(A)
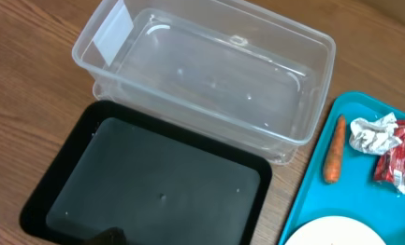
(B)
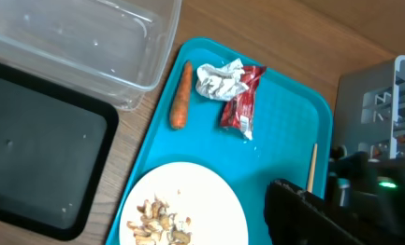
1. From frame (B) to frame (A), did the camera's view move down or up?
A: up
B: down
A
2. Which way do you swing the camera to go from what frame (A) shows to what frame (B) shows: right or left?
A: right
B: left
A
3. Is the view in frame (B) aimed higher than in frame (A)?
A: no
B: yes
A
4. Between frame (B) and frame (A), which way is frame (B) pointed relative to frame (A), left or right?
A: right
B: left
A
